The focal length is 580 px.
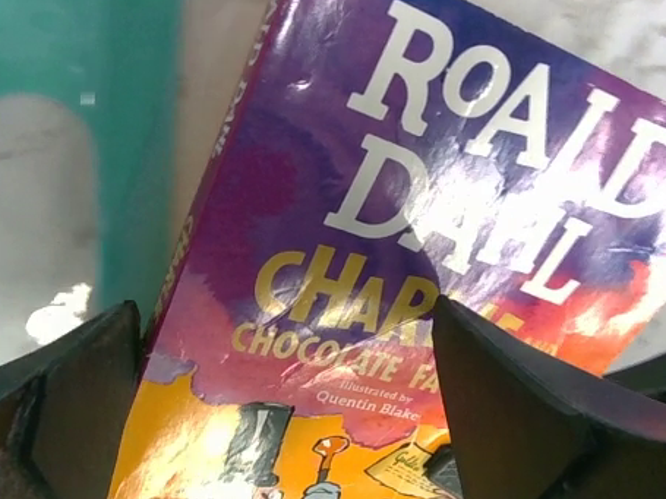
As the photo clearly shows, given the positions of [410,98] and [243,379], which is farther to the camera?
[243,379]

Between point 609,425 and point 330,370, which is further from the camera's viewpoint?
point 330,370

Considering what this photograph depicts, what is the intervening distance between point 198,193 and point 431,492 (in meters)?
0.125

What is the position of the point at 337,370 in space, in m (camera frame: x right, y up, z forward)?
(0.001, -0.033, 0.156)

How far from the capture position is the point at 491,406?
0.360ft

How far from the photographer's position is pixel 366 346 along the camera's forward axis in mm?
154

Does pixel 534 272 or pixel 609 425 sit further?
pixel 534 272

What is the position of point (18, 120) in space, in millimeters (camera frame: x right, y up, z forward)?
(-74, 30, 128)

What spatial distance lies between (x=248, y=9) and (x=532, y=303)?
4.29 inches

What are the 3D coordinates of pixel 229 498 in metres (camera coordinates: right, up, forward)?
(-0.031, -0.073, 0.168)

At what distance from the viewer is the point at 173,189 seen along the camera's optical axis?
15.6 centimetres

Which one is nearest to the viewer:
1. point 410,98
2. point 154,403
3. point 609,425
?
point 609,425

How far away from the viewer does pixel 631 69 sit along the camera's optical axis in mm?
234

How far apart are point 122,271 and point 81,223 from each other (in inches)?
0.74

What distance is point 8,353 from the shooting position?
5.92 inches

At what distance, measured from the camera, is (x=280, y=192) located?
12.6cm

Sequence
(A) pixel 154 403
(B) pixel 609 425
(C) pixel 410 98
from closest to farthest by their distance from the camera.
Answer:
(B) pixel 609 425
(C) pixel 410 98
(A) pixel 154 403

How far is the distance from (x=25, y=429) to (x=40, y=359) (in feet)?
0.061

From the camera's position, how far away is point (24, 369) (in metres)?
0.094

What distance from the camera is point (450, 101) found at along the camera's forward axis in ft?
0.417

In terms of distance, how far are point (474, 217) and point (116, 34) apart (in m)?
0.097

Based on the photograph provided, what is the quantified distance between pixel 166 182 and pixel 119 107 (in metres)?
0.024

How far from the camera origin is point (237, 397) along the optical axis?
15.2 centimetres
